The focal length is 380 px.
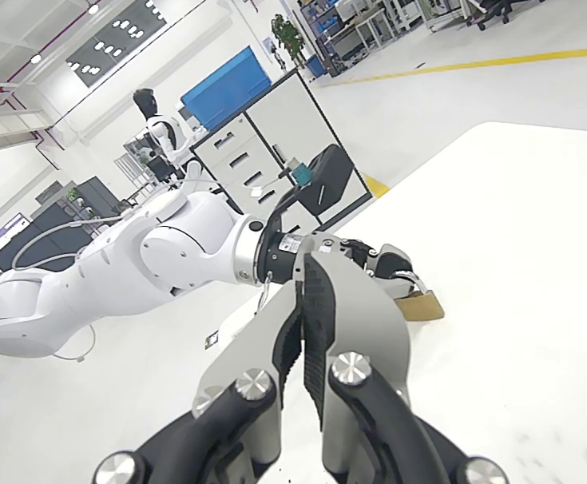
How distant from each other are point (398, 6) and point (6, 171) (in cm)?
653.3

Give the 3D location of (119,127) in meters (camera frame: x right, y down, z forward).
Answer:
(-2.890, -1.916, 6.425)

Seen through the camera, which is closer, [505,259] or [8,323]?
[505,259]

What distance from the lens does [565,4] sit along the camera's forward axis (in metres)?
3.27

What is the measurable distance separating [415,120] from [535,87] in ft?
3.17

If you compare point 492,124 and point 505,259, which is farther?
point 492,124

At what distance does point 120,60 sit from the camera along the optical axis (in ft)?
21.10

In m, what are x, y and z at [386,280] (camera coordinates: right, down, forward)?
(0.097, 0.041, 0.391)

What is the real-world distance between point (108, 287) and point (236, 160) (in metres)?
1.57

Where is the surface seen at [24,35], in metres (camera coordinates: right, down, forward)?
(-3.988, -3.093, 5.582)

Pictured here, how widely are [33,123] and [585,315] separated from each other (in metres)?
7.80

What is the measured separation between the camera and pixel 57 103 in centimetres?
633.7

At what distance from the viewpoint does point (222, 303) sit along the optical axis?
2.71m

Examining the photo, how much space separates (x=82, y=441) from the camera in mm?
2343

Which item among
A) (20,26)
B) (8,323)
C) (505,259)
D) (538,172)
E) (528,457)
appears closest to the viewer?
(528,457)

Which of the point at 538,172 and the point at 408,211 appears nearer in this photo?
the point at 538,172

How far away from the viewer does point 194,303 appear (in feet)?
9.86

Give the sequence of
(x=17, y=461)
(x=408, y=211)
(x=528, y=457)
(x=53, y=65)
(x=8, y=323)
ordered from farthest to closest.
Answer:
(x=53, y=65)
(x=17, y=461)
(x=408, y=211)
(x=8, y=323)
(x=528, y=457)

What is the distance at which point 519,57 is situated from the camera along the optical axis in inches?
116.71

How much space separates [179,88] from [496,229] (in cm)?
700.8

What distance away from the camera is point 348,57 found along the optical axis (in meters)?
6.49

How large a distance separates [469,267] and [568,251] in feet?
0.30

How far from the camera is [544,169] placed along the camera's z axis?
46.2cm
